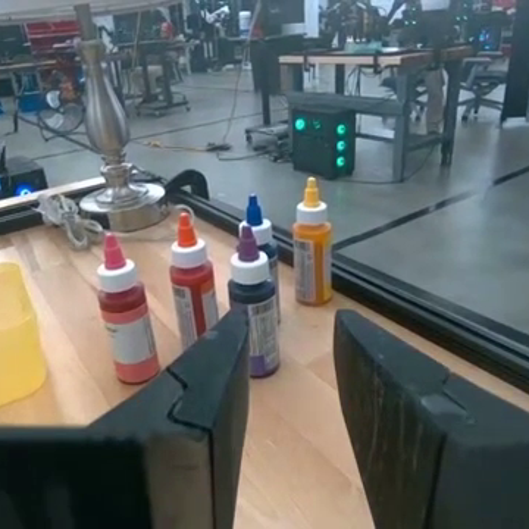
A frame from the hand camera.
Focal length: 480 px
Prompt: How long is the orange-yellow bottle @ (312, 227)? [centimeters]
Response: close to 12.0cm

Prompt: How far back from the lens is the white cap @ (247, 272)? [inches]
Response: The depth is 13.1in.

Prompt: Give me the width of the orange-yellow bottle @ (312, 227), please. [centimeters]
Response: Maybe 3.4cm.

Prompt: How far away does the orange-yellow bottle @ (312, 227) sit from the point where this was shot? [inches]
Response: The orange-yellow bottle @ (312, 227) sits about 16.8in away.

